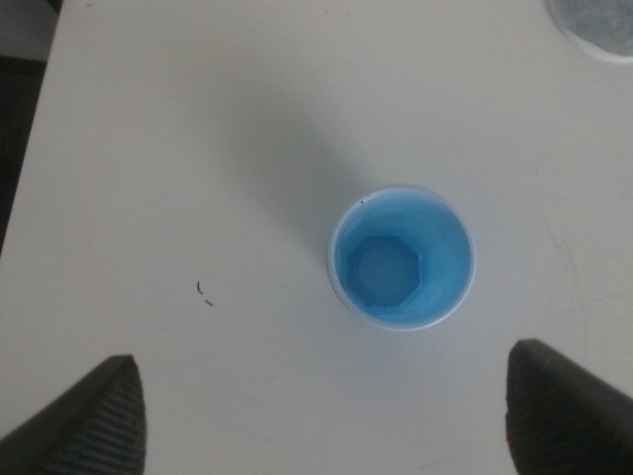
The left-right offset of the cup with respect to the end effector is 0.049 meters to the right.
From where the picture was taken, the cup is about 0.358 meters away.
